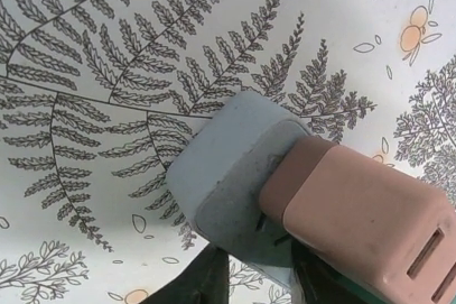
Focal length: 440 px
Input: How far left or right of the fingertips is the socket at [370, 233]?
A) right by 25 mm B) left by 25 mm
Output: A
Input: If I'm looking through this camera, how far away is the socket at [370, 233]?
A) 206 mm B) 442 mm C) 96 mm
Output: C
